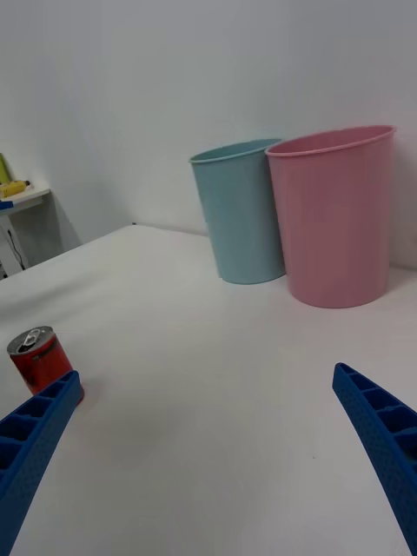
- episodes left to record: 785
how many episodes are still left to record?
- 785 episodes
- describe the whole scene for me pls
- A white table against a pale wall has a light blue bin and a pink bin side by side toward the back. A small red can stands at the left, near one of the two blue gripper fingers. Part of another white surface with some yellow and green items shows at the far left.
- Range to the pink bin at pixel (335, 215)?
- Roughly 16.8 inches.
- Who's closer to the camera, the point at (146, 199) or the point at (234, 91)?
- The point at (234, 91) sits closer.
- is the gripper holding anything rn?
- No, nothing between the jaws
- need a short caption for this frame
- Red can and two bins on a white table
